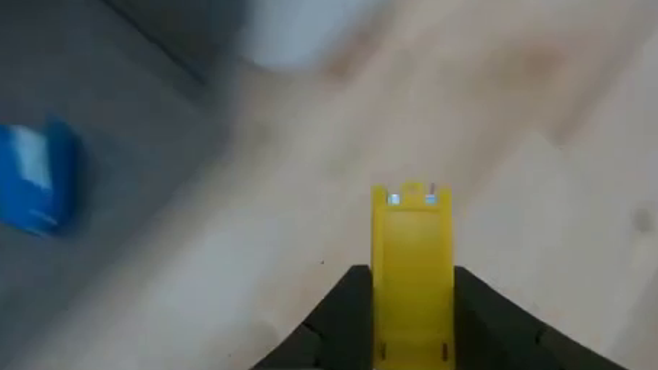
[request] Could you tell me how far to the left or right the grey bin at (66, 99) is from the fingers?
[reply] Maybe 13.1 cm left.
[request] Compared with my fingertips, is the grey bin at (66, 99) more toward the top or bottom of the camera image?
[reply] The grey bin at (66, 99) is closer to the top edge than the fingertips.
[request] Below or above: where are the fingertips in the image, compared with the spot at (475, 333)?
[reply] In the image, the fingertips are above the spot at (475, 333).
